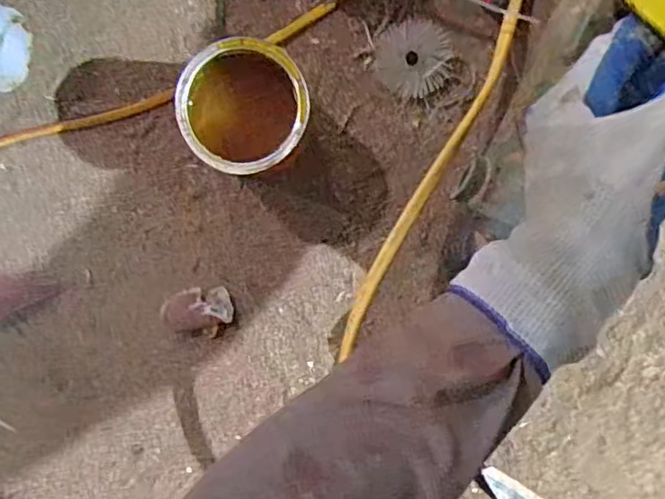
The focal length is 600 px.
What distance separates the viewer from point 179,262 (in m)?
0.408

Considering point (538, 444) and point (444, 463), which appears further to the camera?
point (538, 444)

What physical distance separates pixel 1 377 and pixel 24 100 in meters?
0.194

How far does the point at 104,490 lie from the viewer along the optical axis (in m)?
0.417

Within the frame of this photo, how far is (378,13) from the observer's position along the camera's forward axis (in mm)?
399

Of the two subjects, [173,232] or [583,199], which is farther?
[173,232]

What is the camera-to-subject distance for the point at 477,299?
255mm

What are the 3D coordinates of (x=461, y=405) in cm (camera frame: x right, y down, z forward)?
(5.0, 6.1, 24.3)

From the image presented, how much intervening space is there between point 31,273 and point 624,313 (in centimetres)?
40.3

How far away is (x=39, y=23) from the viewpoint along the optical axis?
0.403 m

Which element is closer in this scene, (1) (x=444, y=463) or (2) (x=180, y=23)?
(1) (x=444, y=463)

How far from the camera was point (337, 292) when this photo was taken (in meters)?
0.414

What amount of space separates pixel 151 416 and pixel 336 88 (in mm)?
258

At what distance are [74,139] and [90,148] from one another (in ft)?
0.044

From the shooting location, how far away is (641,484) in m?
0.426

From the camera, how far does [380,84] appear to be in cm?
40.3

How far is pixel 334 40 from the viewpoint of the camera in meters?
0.404

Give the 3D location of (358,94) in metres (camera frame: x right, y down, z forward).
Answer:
(0.017, -0.104, 0.405)

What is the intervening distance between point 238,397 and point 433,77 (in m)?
0.251

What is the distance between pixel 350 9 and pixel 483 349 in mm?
257

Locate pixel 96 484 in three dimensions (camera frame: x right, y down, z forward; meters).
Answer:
(-0.166, 0.165, 0.417)
